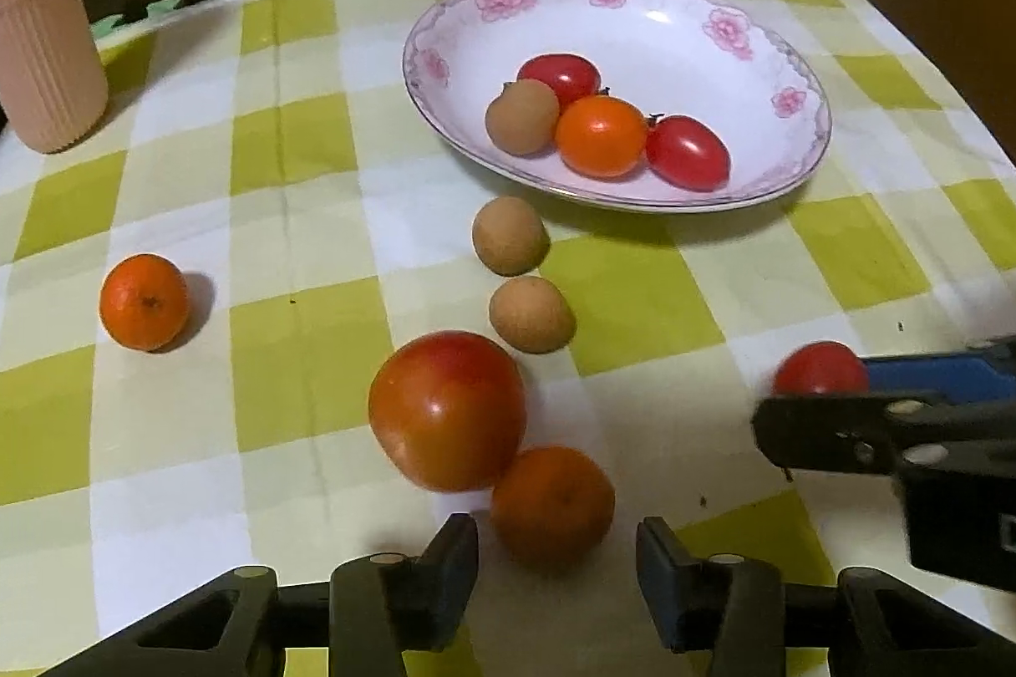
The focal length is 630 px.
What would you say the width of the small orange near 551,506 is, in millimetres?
29 mm

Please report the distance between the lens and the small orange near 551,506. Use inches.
5.7 in

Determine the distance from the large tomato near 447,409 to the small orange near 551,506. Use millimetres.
34 mm

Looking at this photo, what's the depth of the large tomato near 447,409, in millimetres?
151 mm

